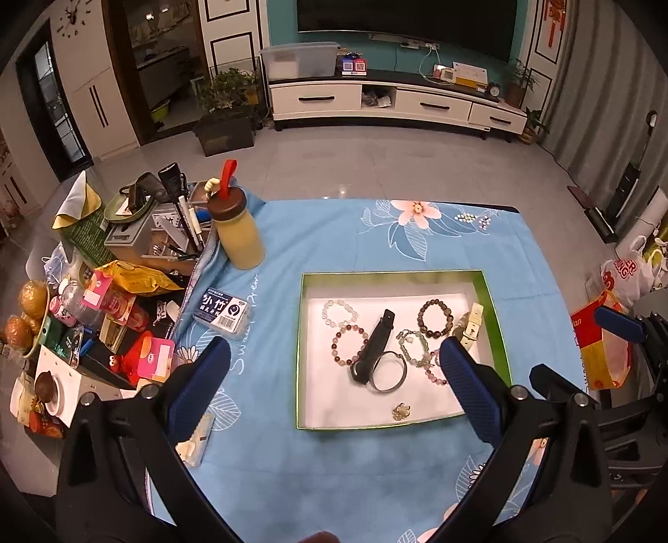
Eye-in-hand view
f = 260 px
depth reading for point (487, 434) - 0.062 metres.
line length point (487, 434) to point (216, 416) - 0.356 metres.
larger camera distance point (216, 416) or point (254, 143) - Point (254, 143).
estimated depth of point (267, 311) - 0.394 metres.
